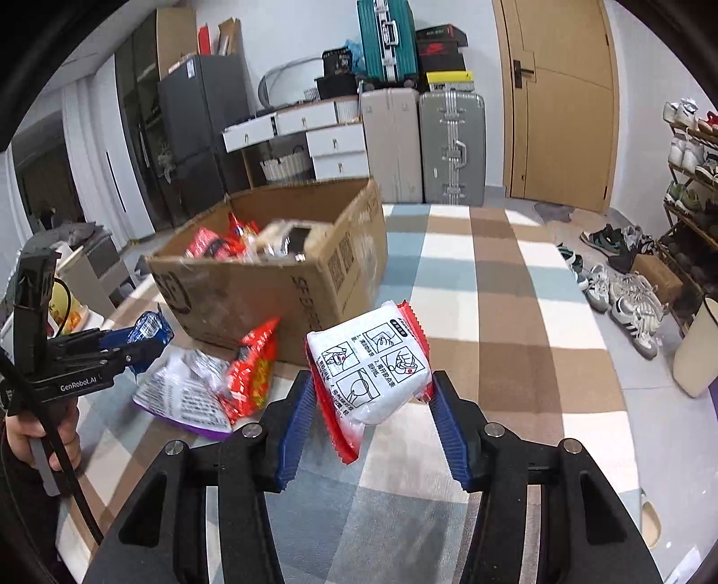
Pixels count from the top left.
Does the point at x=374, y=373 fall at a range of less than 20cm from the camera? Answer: Yes
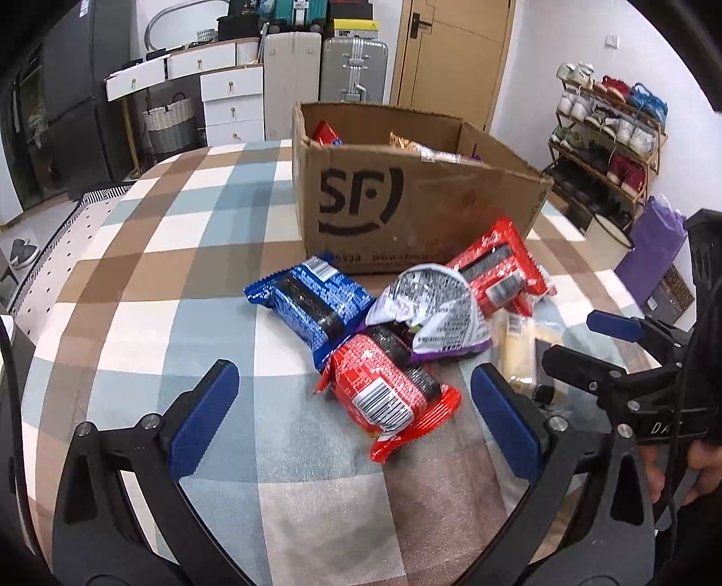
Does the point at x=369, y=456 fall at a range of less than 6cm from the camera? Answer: No
